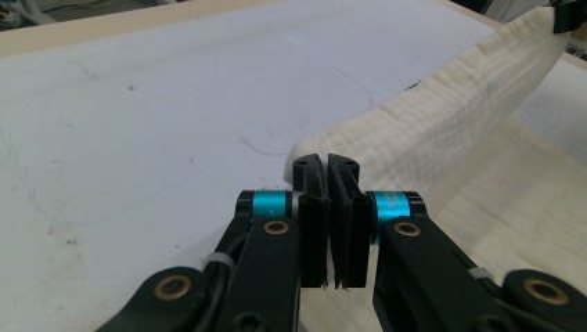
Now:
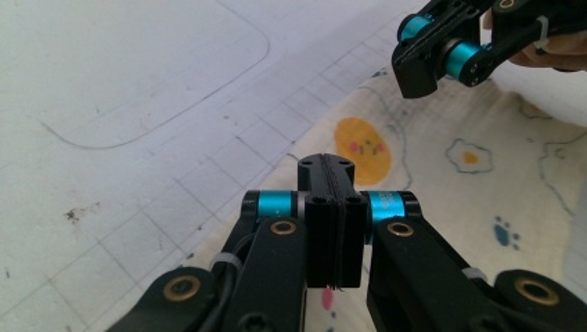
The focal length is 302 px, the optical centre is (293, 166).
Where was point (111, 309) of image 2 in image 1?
hidden
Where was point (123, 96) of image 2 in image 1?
[283, 125]
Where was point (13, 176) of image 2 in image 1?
[229, 165]
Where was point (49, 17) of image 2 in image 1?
[233, 74]
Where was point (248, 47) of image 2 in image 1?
[357, 100]
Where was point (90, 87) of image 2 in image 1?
[263, 118]
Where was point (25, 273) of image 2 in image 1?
hidden
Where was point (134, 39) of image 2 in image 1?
[284, 90]
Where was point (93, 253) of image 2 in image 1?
hidden
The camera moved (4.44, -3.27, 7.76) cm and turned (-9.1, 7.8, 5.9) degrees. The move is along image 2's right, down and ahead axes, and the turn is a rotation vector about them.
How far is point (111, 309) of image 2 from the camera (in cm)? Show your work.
In image 1: hidden, so can't triangulate
Estimated depth ≈ 11.0 cm
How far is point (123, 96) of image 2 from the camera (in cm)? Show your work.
In image 1: (283, 125)
Lens distortion: small
With the camera's turn undone = (283, 125) rotated by (9.1, -7.8, -5.9) degrees = (233, 77)
Parallax in x = 233 - 123 = 110 px
Pixels from centre = 233 - 293 = -60 px
Depth = (focal length × move right - pixels from centre × move ahead) / parallax = (302 × 4.44 - (-60) × 7.76) / 110 = (1340.88 - (-465.6)) / 110 = 1806.48 / 110 = 16.4 cm
